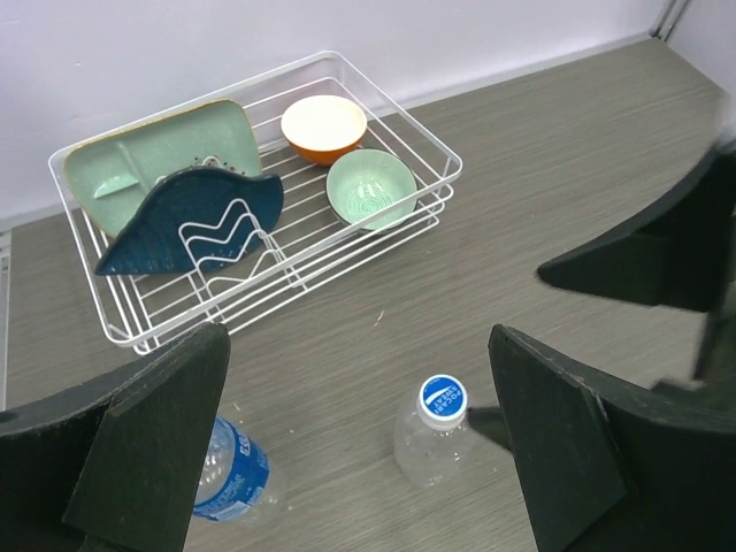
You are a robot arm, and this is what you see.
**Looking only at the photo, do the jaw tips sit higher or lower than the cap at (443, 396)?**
In the photo, the jaw tips appear higher than the cap at (443, 396).

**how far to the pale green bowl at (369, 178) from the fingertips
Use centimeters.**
That's about 43.5 centimeters.

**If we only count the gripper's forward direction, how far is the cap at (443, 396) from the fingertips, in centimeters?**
Around 3.8 centimeters to go.

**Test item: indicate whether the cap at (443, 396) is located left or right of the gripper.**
Right, judging by the image.

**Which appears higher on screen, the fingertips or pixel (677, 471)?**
The fingertips are higher in the image.

